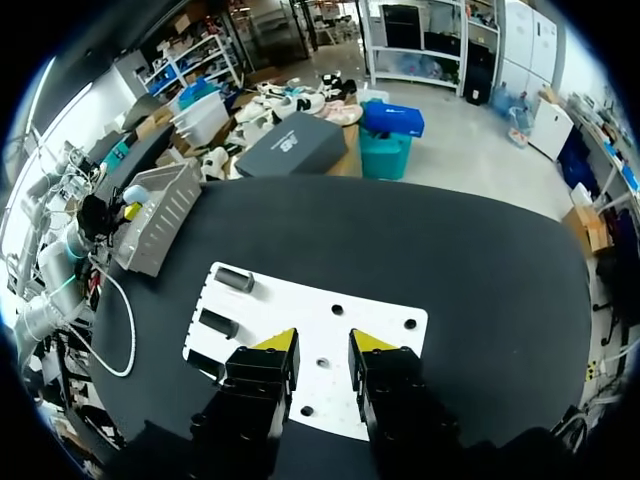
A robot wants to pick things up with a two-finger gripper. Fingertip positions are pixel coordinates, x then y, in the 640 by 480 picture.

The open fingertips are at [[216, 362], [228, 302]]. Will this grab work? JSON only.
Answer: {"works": false, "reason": "blocked"}

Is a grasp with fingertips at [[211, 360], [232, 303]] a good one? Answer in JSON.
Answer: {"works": false, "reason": "blocked"}

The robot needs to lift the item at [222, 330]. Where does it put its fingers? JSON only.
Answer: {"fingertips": [[219, 339], [230, 309]]}

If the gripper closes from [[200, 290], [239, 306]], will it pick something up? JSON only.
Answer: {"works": false, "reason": "misses"}

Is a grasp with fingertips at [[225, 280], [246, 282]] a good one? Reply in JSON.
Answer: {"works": false, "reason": "too_narrow"}

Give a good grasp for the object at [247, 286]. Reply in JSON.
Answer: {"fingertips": [[233, 297], [243, 267]]}

